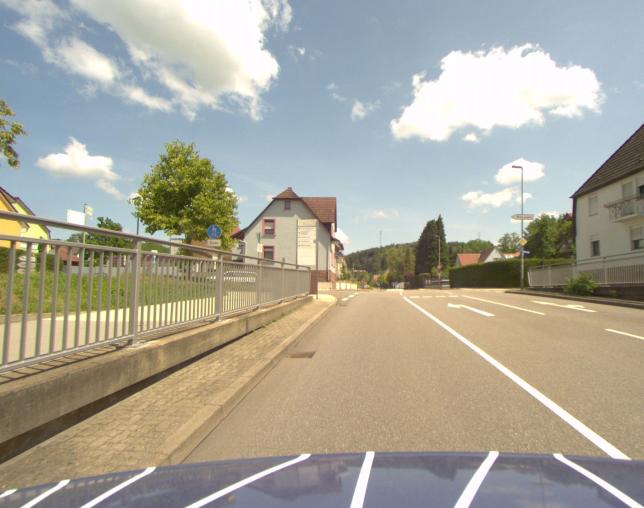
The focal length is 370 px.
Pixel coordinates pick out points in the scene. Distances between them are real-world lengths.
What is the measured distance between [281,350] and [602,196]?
25125 mm

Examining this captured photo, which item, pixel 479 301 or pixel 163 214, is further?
pixel 163 214

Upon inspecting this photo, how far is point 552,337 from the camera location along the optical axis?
25.5 ft

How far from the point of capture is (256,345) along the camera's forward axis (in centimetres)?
766

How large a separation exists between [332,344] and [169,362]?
3915 mm

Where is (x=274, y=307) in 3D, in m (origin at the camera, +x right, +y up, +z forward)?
(-1.28, -1.54, 10.74)

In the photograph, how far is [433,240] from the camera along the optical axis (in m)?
70.0

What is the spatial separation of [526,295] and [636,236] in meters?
7.42

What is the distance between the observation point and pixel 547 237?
36259 millimetres

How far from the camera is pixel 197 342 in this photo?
18.9ft

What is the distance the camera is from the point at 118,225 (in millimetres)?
61093

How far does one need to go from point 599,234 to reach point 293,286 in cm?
2167

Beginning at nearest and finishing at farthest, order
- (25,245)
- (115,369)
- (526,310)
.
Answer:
(25,245) → (115,369) → (526,310)

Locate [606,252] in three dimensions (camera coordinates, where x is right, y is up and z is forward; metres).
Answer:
(18.54, 0.08, 21.56)

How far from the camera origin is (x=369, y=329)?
33.2 ft

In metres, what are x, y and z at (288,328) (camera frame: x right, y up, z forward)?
(-0.81, -1.96, 9.71)

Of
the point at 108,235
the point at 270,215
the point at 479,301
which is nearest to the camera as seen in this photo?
the point at 479,301

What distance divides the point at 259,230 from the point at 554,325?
3347cm

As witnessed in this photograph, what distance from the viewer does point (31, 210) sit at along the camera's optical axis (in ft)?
174

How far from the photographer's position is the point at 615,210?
20.3m

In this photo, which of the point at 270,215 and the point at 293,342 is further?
the point at 270,215

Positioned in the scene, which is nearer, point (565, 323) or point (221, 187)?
point (565, 323)

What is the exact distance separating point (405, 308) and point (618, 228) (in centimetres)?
1615
